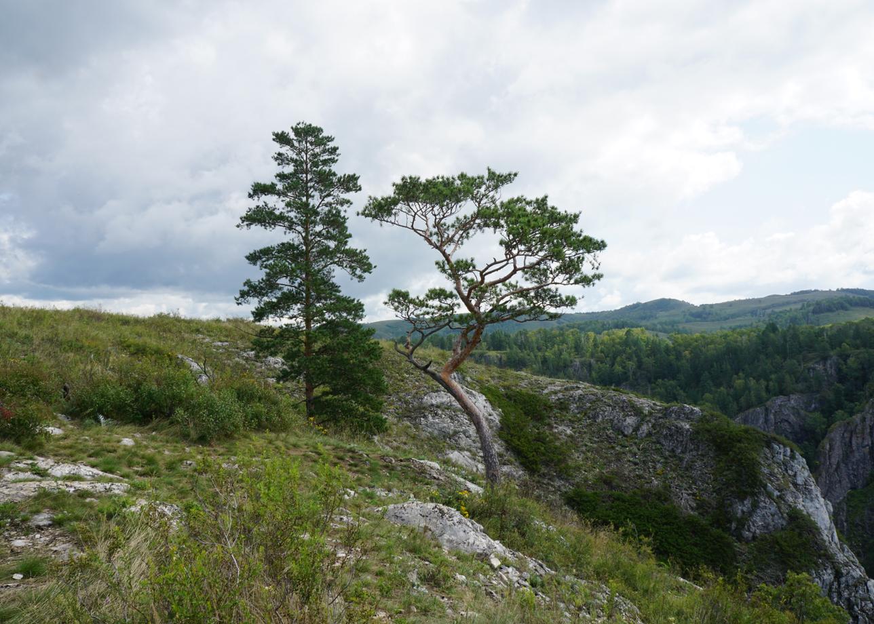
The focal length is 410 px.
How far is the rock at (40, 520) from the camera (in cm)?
536.3
